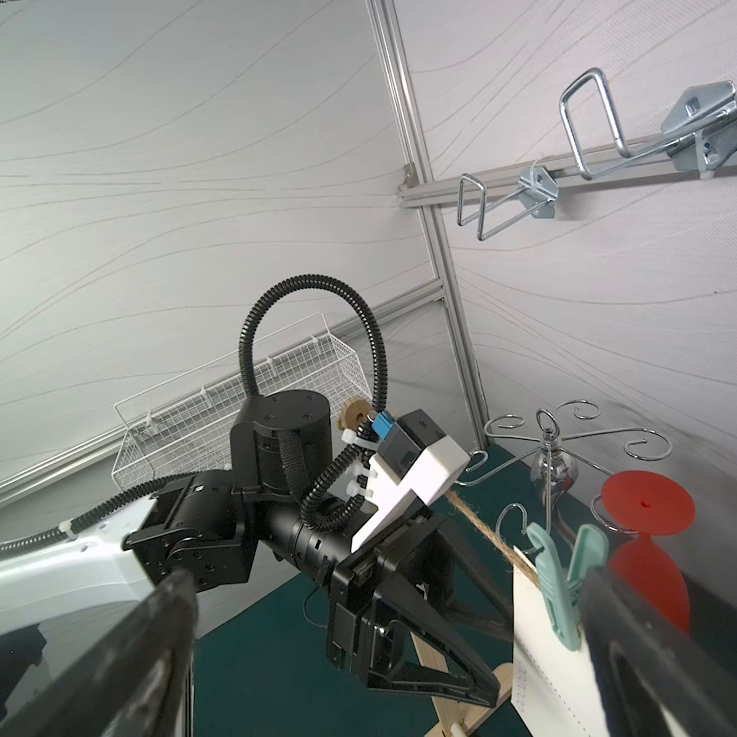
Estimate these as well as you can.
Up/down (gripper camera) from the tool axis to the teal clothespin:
down
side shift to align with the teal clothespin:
right 0.08 m
